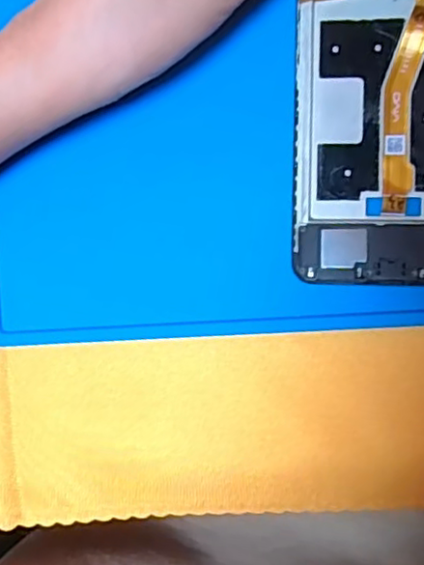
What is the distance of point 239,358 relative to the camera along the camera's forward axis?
24.7 centimetres

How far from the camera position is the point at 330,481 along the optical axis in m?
0.245

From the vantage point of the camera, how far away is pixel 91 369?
0.844 ft

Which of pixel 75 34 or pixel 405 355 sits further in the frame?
pixel 405 355

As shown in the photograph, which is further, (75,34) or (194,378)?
(194,378)

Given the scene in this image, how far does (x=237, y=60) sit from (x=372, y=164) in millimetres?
66

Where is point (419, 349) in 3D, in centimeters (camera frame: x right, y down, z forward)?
(7.8, 2.5, 23.5)

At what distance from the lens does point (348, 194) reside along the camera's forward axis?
0.235 meters

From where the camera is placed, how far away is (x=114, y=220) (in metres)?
0.259

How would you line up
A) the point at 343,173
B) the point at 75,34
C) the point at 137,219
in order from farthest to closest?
the point at 137,219, the point at 343,173, the point at 75,34

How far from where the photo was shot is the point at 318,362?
242 millimetres

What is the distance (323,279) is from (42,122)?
11.3 cm

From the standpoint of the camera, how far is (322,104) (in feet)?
0.775

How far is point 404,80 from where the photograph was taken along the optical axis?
0.231 m

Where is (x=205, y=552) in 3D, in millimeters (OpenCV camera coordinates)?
(-3, 148, 349)

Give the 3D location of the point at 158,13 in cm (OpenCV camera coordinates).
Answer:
(-1.7, -8.6, 20.6)

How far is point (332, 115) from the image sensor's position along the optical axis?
0.773 feet

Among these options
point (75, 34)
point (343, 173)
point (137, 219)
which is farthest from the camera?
point (137, 219)

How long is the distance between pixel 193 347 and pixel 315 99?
10.5cm

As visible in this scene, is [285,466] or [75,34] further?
[285,466]

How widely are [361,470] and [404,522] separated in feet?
0.480

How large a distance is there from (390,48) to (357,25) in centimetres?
1.5
